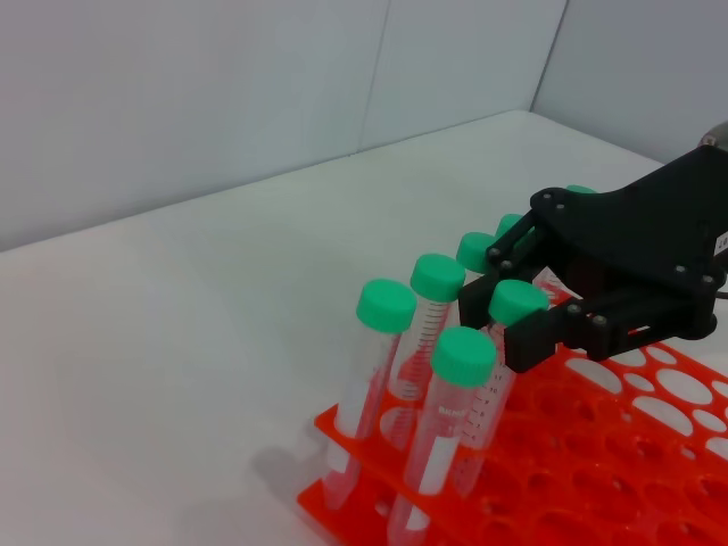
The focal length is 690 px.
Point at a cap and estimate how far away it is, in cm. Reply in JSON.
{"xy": [518, 300], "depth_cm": 25.5}
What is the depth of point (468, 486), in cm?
27.9
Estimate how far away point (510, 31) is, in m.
0.826
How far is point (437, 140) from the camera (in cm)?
76.8
